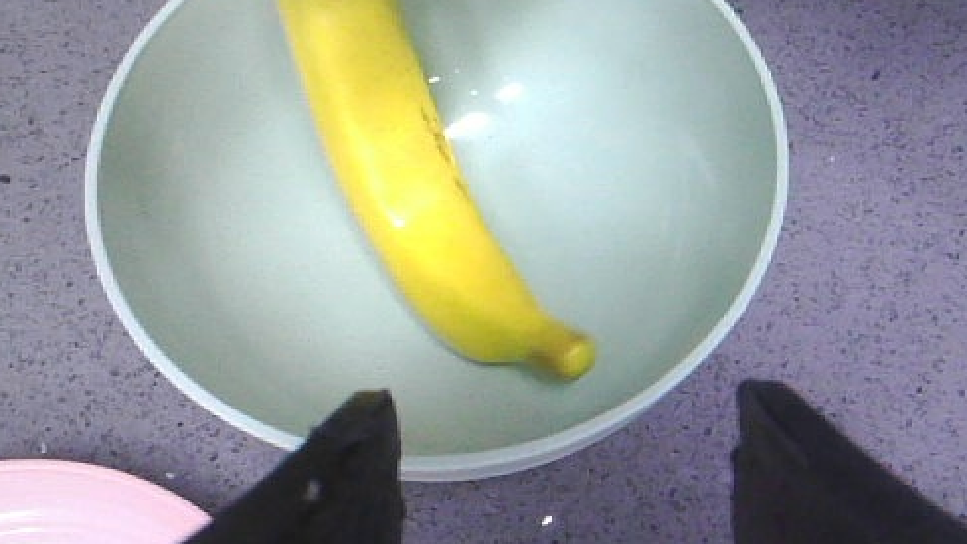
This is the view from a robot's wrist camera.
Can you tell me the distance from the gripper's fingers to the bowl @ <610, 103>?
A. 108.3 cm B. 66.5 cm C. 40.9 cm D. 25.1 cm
D
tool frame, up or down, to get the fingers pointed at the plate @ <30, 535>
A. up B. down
B
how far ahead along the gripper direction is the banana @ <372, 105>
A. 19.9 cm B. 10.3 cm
A
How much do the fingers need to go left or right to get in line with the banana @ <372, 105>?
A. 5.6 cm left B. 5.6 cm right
A
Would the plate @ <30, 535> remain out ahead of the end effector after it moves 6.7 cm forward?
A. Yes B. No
A
